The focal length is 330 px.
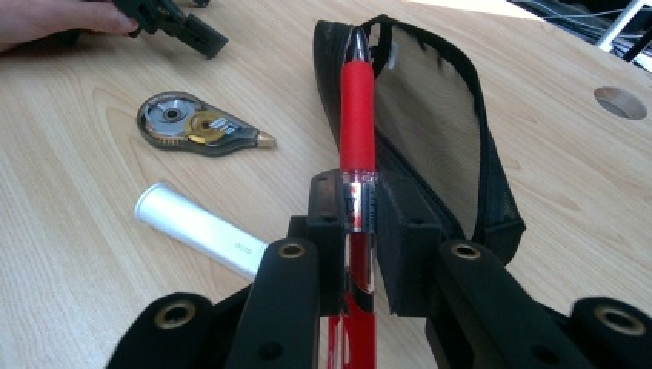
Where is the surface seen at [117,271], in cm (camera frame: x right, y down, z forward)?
(-12.0, 5.0, 19.1)

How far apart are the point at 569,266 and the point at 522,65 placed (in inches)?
9.11

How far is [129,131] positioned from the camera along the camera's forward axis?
0.25 m

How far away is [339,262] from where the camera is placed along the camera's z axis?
3.20 inches

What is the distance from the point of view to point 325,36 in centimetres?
23.6

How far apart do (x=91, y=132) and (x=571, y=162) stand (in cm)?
38.3

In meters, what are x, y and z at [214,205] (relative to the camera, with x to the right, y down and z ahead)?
(-0.073, 0.013, 0.222)

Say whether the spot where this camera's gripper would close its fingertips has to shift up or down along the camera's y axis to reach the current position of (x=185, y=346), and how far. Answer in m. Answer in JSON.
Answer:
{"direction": "down", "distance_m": 0.017}

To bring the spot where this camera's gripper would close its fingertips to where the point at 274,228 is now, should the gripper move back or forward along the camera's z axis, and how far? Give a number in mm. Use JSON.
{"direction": "forward", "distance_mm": 105}

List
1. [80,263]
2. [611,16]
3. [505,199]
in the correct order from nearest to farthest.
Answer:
[505,199] → [80,263] → [611,16]

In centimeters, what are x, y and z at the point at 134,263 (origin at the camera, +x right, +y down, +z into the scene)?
(-11.2, 4.6, 19.5)

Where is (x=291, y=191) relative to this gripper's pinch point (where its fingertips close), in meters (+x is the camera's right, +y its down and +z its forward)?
(-0.032, -0.004, 0.122)

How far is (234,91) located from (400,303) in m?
0.25

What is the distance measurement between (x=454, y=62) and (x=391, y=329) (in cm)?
17.1

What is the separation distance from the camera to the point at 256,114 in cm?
27.4

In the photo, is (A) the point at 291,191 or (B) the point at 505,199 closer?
(B) the point at 505,199

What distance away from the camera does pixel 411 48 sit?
9.95 inches

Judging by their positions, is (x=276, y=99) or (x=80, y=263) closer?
(x=80, y=263)

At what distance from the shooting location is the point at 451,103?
0.31 meters

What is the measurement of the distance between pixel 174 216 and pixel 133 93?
0.473 ft

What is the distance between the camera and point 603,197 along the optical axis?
0.852 ft

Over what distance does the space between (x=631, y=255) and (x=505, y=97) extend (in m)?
0.17

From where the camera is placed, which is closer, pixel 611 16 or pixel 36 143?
pixel 36 143

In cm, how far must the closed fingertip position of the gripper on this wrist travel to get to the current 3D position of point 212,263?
12.2

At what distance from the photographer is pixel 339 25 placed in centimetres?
24.0

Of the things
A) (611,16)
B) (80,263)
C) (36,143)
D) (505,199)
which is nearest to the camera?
(505,199)

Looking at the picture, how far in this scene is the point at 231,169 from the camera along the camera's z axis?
9.46 inches
